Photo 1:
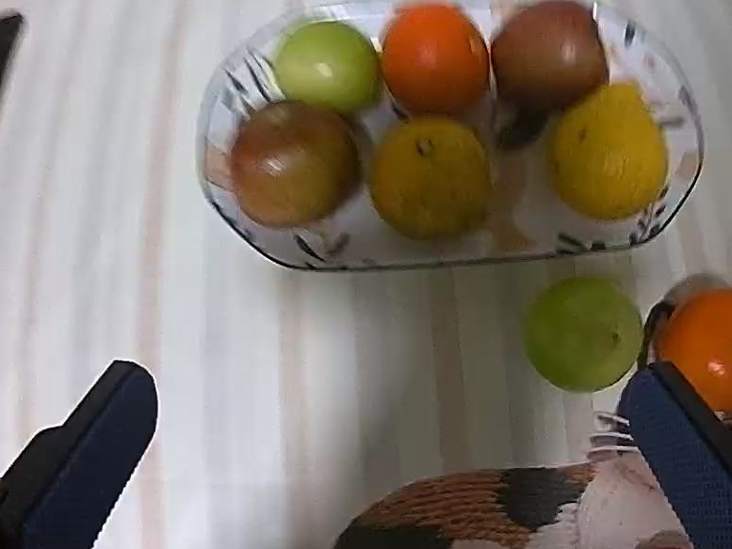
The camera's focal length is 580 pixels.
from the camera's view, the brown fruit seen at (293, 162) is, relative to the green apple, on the left.
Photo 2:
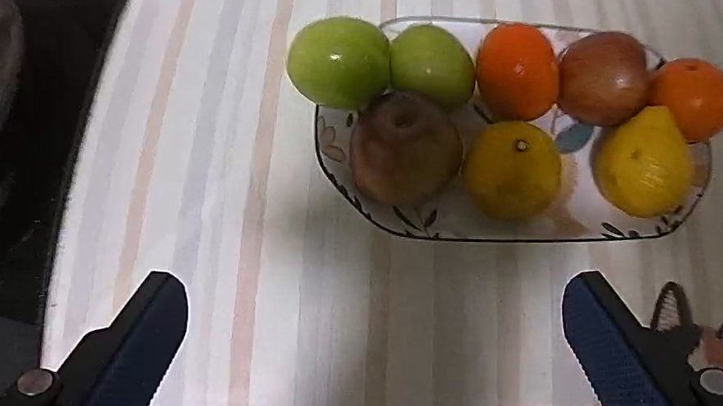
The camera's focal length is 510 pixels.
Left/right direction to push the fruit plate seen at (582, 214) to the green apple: left.
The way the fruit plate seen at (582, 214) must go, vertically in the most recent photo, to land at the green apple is up.
